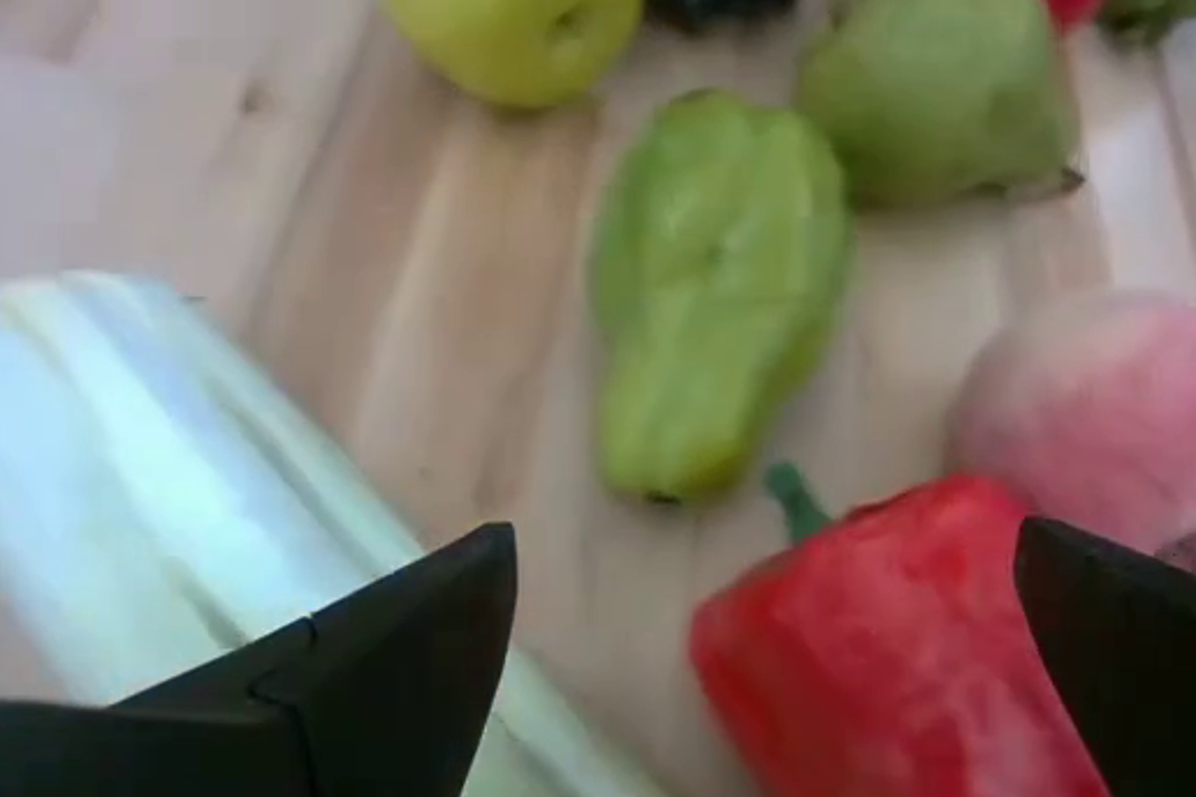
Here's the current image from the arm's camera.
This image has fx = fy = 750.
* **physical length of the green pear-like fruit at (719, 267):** 0.094 metres.
